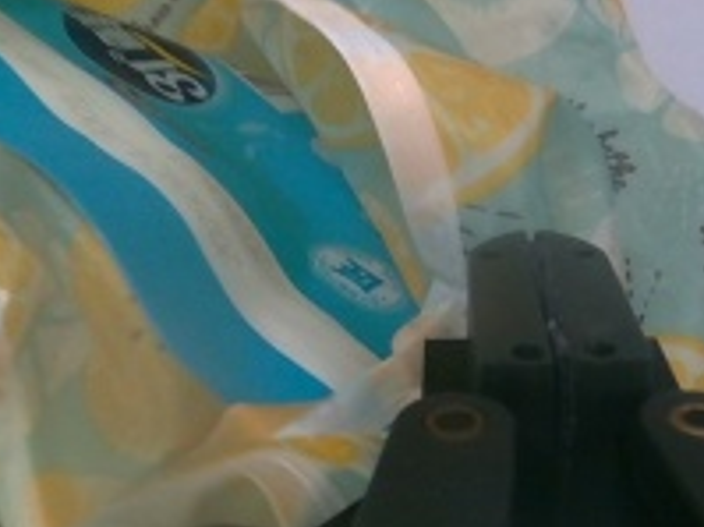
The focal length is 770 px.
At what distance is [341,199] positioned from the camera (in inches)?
6.21

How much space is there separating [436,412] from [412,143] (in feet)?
0.234

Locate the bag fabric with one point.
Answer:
[153,199]

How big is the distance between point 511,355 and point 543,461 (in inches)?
0.47

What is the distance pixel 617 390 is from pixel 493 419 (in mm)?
17

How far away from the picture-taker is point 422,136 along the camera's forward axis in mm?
137

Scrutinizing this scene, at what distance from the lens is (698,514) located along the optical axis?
0.188 feet

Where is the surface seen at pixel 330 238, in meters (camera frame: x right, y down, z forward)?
(-0.004, -0.005, 0.147)

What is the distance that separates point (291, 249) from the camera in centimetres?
14.1

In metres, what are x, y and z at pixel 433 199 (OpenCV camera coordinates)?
(0.015, -0.011, 0.135)

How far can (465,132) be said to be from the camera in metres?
0.143

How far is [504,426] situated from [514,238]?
0.068 m

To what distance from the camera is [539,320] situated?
91 mm

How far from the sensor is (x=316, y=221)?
5.90 inches

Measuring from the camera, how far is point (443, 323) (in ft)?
0.412
